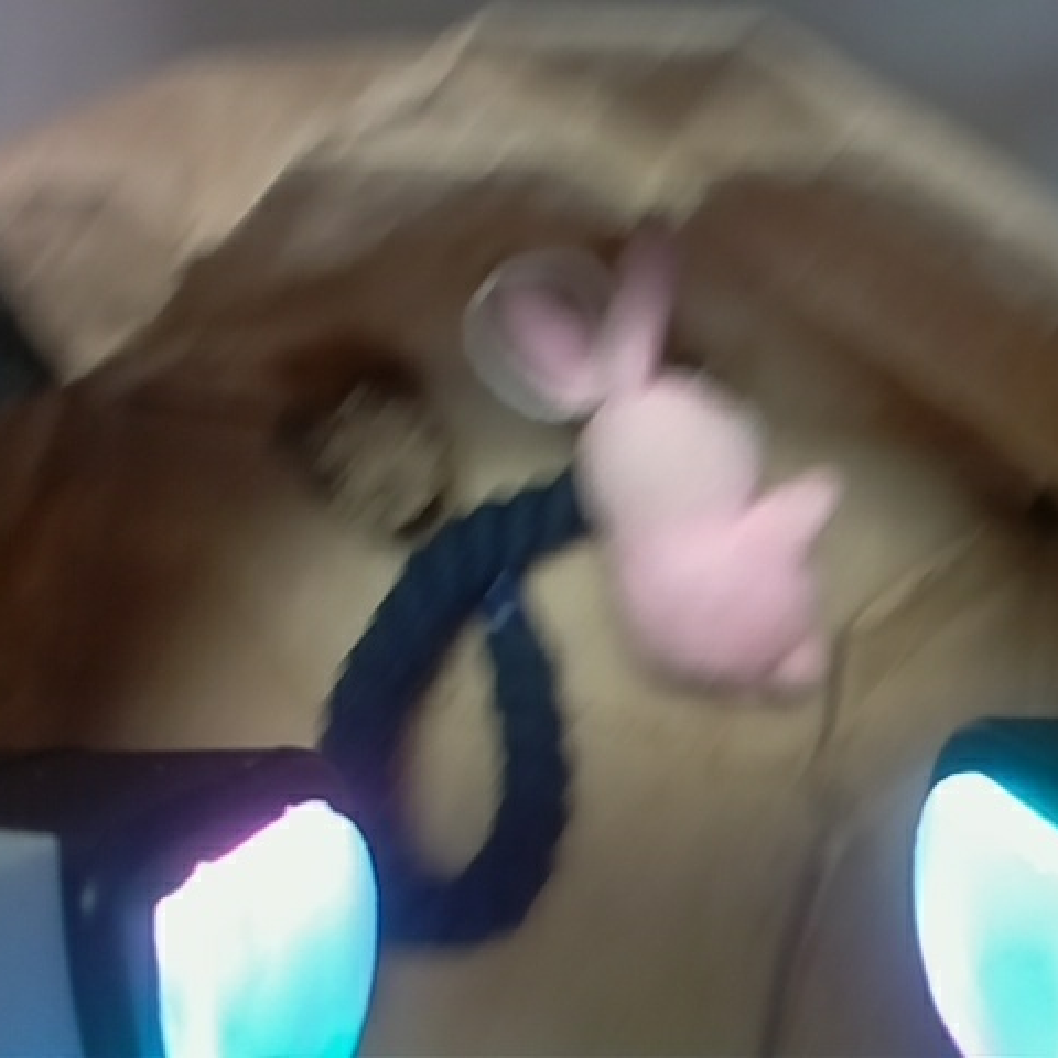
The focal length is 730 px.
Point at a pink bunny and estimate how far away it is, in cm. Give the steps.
Pixel: (717, 589)
Edge pixels: (601, 320), (806, 686)
Size in pixels = √((806 - 601)² + (686 - 320)²) = 420 px
Real size ≈ 8.5 cm
Depth = focal length · real size / size in pixels = 730 · 8.5 / 420 = 14.8 cm
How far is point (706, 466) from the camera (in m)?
0.13
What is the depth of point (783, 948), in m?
0.17
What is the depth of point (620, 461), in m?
0.14
